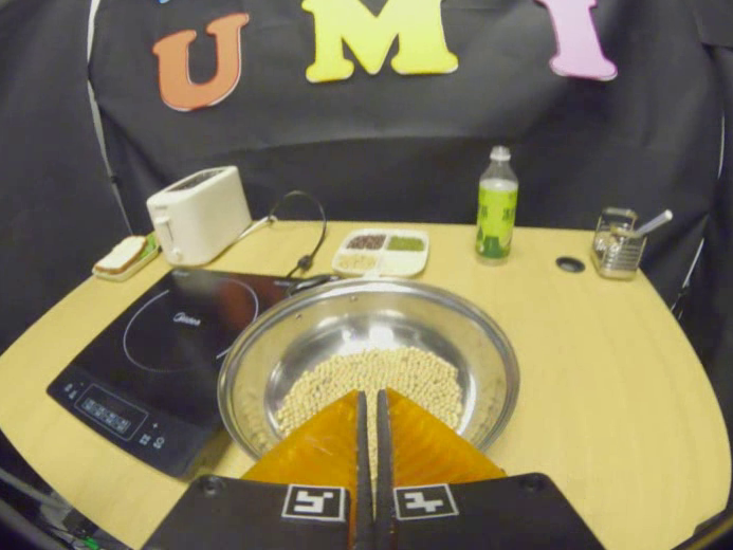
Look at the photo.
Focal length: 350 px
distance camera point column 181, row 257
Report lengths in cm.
around 58.5 cm

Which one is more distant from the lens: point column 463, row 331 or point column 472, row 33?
point column 472, row 33

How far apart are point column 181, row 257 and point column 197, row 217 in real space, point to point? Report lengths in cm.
around 9.8 cm

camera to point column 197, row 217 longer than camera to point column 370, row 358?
yes

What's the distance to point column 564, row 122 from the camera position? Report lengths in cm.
around 61.5 cm

